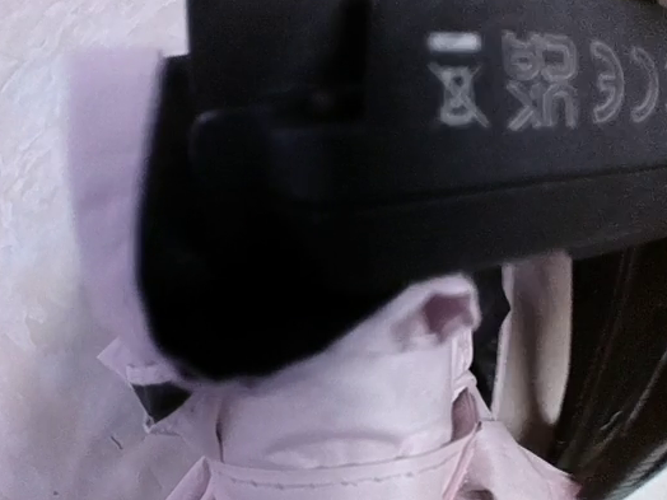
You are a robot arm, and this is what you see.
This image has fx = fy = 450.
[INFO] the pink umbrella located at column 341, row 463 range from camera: 5.8 centimetres
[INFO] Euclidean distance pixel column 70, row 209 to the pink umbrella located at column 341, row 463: 15.4 centimetres
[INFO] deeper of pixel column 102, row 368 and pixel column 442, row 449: pixel column 102, row 368
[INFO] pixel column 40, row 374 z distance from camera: 13.8 centimetres
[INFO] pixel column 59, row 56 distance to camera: 19.4 centimetres
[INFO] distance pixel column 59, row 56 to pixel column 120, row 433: 19.2 centimetres
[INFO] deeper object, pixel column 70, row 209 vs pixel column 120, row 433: pixel column 70, row 209
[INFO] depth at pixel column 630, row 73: 4.0 centimetres
